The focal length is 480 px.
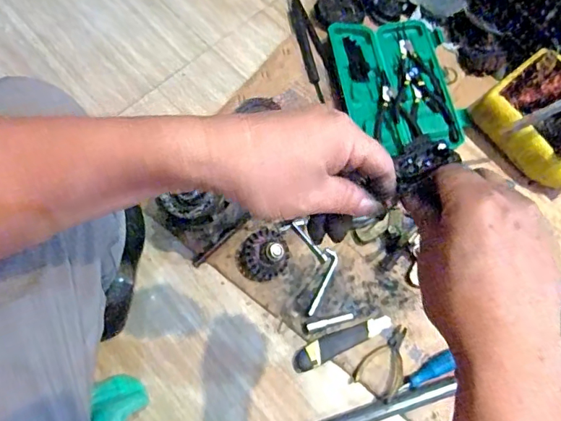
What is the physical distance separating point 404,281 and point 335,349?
16.5cm

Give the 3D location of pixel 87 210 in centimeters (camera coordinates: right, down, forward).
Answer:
(-12.0, 0.0, 29.6)

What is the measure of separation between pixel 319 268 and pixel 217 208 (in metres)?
0.223

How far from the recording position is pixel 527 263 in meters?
0.246

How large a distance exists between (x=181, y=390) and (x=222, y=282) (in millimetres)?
183

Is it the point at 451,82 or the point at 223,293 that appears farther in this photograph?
the point at 451,82

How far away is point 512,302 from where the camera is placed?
239 millimetres

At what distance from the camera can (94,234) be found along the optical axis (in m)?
0.418

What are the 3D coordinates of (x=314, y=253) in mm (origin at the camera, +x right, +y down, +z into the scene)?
(58, 75, 829)

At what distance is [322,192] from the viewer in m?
0.282

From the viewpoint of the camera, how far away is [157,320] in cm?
80.1

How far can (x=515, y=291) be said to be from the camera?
0.789ft

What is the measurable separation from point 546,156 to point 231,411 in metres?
0.671

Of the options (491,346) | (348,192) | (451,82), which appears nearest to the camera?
(491,346)

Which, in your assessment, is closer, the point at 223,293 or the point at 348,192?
the point at 348,192

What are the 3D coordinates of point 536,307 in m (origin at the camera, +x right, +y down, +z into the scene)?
(0.129, 0.049, 0.240)

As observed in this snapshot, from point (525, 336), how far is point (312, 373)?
0.570 m

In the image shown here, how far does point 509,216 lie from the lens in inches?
9.78

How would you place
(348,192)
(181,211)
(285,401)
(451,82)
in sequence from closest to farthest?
(348,192) < (181,211) < (285,401) < (451,82)

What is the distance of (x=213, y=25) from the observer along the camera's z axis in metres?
1.001

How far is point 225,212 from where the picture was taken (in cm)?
70.9

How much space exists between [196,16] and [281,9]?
0.183 meters

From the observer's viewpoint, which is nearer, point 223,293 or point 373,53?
point 223,293
